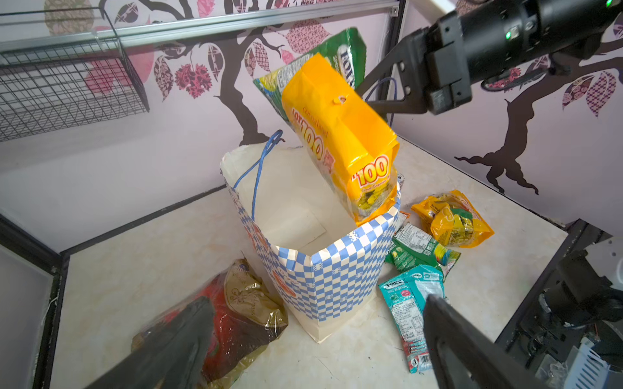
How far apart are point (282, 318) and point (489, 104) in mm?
816

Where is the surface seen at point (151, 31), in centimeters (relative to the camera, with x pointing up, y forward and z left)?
(29.9, 44.9, 33.7)

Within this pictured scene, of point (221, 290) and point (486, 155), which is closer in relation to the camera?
point (221, 290)

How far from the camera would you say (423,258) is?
497mm

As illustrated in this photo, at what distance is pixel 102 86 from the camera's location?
46.2 cm

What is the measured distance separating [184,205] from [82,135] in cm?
27.4

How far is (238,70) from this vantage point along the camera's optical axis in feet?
2.02

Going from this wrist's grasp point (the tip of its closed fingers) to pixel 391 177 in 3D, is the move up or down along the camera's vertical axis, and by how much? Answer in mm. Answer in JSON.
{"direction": "up", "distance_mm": 59}

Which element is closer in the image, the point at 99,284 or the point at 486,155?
the point at 99,284

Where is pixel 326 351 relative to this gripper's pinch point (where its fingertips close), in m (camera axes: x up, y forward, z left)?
(-0.243, 0.316, -0.023)

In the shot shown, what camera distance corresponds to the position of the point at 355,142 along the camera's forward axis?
184 millimetres

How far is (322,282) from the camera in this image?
0.28 m

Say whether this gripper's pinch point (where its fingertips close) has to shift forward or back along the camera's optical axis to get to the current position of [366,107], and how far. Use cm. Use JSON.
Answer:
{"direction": "forward", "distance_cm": 9.8}

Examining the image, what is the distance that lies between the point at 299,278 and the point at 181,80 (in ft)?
1.81

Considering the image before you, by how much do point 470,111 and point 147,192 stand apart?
1045mm

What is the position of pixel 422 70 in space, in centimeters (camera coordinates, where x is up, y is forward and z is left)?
(9.7, 19.5, -9.8)

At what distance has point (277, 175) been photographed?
44.9 centimetres

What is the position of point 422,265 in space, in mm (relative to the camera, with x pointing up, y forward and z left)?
(-160, 470, -234)

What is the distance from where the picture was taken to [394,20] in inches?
31.64

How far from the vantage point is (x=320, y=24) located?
681 mm

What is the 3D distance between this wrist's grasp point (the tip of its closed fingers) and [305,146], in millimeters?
171

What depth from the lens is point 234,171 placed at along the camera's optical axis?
14.41 inches

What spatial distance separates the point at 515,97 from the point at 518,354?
0.61 metres

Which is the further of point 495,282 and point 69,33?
point 495,282

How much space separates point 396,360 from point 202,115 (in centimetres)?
71.1

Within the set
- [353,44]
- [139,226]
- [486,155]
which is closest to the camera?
[353,44]

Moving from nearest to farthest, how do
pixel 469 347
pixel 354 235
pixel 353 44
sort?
pixel 469 347 → pixel 353 44 → pixel 354 235
